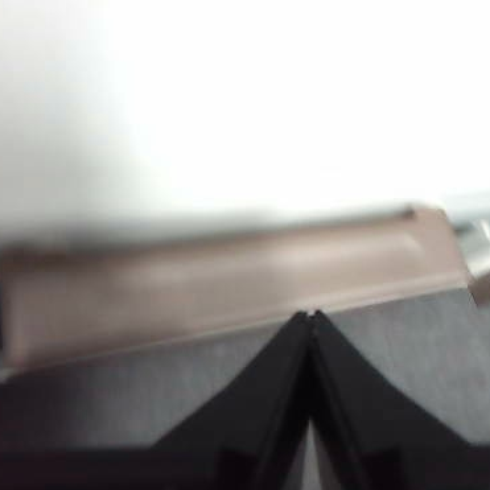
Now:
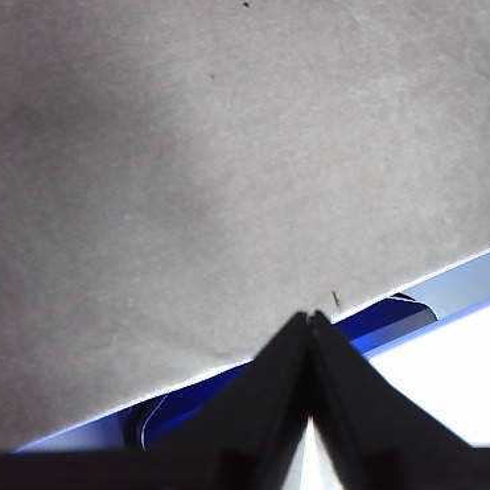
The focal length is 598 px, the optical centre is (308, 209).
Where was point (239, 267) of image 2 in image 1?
out of view
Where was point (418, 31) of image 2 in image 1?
out of view
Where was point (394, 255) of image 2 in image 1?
out of view
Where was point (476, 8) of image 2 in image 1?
out of view
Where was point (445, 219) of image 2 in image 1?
out of view
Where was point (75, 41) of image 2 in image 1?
out of view
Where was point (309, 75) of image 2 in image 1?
out of view
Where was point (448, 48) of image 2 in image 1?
out of view
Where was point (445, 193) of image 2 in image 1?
out of view
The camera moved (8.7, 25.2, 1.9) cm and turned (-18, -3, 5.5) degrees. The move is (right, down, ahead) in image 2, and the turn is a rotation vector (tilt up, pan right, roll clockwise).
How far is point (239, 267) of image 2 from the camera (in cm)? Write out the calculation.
Match in image 1: out of view, so can't triangulate
Estimated depth ~ 31.3 cm
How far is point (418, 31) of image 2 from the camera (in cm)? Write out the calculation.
Match in image 1: out of view, so can't triangulate
Estimated depth ~ 37.5 cm
